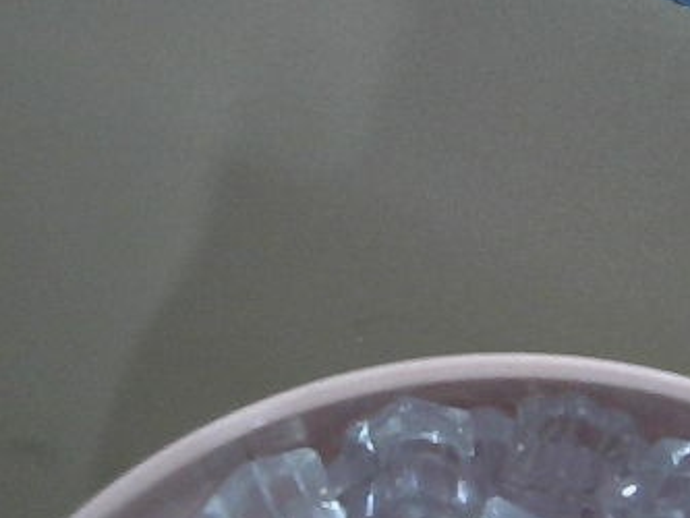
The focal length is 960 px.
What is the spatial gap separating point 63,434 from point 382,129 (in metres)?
0.112

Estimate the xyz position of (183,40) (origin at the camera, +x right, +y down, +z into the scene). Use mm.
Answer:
(-41, -56, 246)

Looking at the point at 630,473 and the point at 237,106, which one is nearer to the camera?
the point at 630,473

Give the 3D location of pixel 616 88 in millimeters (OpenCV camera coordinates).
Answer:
(68, -43, 234)

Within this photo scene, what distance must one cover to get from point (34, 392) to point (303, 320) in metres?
0.071

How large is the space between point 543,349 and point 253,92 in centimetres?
9.8

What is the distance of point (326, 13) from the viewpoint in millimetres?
242

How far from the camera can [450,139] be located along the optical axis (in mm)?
240

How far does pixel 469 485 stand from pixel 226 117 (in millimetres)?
111

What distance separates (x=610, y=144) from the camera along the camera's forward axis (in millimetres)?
235

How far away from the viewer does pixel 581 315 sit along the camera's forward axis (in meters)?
0.238

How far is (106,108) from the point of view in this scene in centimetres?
24.9

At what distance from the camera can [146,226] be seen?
249 mm

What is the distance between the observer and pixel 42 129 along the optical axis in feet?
0.823

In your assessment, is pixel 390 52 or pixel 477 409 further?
pixel 390 52

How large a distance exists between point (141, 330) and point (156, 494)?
94mm

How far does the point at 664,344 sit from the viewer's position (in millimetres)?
236

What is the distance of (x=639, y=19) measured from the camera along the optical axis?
9.17 inches

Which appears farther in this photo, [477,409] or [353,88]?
[353,88]

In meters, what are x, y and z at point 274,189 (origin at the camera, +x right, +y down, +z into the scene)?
(-0.018, -0.018, 0.245)

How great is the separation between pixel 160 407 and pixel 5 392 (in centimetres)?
4.0
